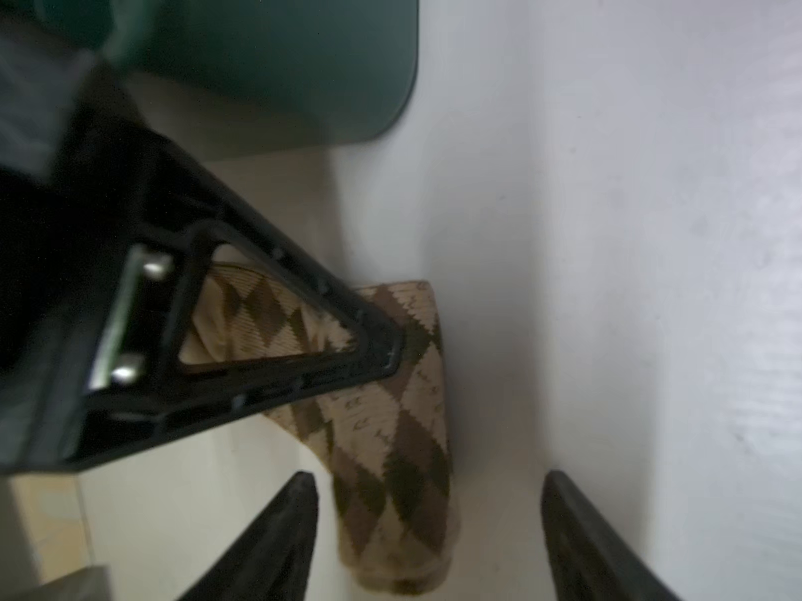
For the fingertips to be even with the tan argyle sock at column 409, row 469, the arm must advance 0.9 centimetres.
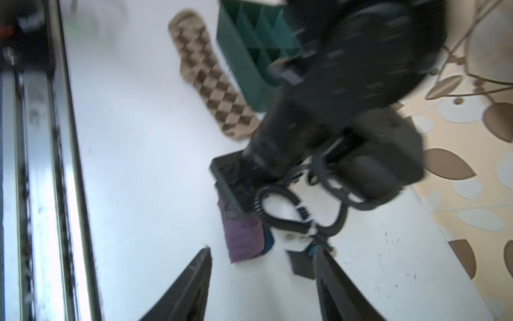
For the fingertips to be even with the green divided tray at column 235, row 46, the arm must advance 34.9 centimetres.
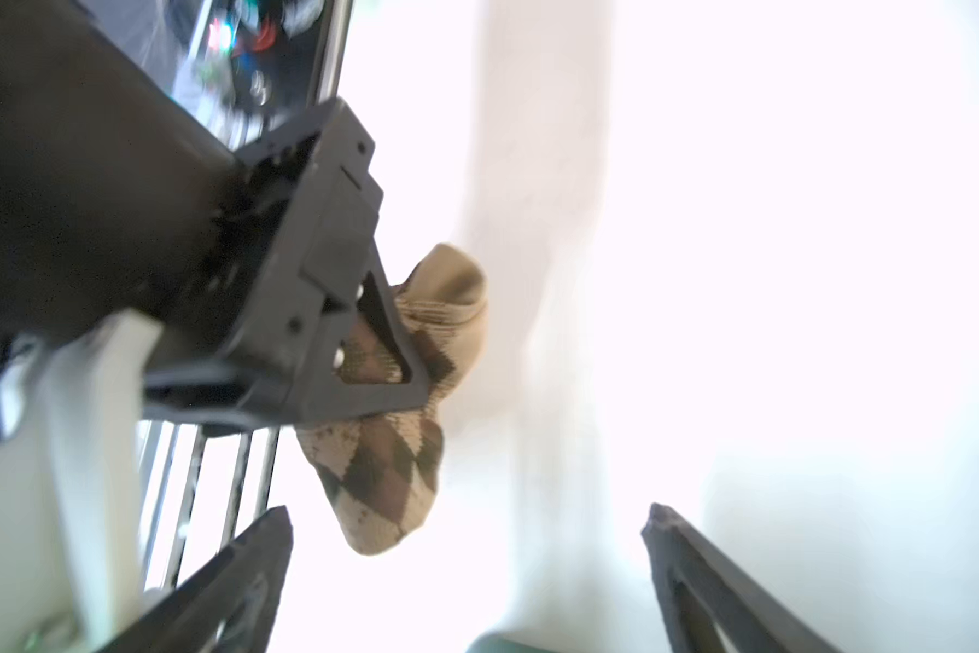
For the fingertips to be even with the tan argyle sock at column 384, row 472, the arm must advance 3.0 centimetres.
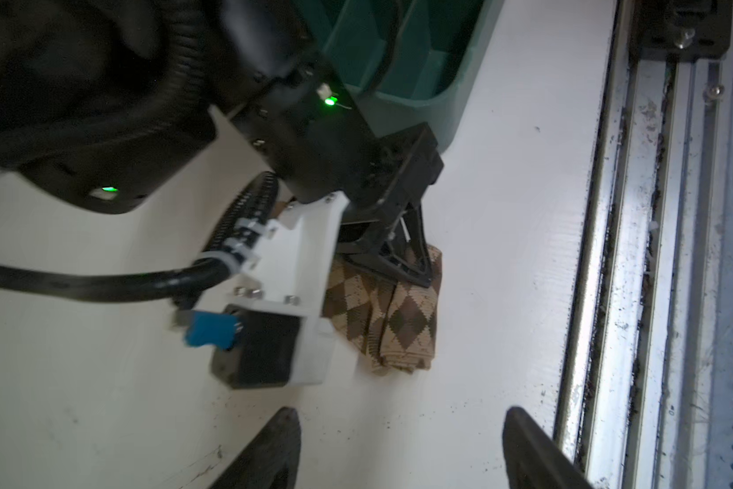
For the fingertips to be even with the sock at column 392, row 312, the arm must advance 11.5 centimetres.
